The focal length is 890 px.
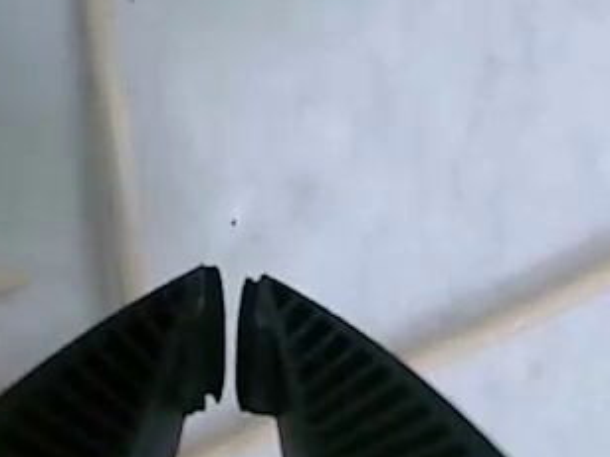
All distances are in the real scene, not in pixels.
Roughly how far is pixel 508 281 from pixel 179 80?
6.7cm

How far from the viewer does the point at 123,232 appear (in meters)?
0.15

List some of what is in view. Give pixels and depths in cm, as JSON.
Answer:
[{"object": "slanted stick", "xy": [559, 287], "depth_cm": 15.9}]

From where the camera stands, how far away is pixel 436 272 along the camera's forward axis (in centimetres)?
15.7

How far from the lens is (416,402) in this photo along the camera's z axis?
0.344ft

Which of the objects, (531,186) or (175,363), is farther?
(531,186)

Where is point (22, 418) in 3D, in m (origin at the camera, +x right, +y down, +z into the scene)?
(-0.031, 0.021, 0.098)

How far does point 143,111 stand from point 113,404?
6.3 centimetres

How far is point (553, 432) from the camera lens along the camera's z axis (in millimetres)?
160

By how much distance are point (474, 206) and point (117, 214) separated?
0.06 m

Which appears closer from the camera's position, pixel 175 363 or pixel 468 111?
pixel 175 363

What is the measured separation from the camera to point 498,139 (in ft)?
0.52

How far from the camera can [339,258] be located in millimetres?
155

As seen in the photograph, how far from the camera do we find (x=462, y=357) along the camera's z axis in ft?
0.52

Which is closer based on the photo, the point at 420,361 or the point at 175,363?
the point at 175,363

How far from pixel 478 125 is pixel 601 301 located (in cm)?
3.8

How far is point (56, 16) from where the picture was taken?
149 millimetres

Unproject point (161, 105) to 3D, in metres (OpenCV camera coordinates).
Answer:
(-0.025, -0.021, 0.151)
